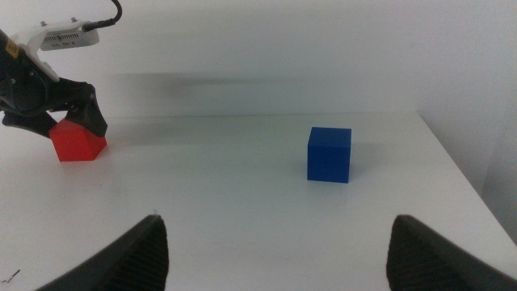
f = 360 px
**Question:** Along the tool's pointing axis, how far past the tip is the blue cube at (x=329, y=145)? Answer in cm.
**Answer:** 29.9

**Question:** Does reaching the blue cube at (x=329, y=145) mean moving the hand left or right?
**Answer:** right

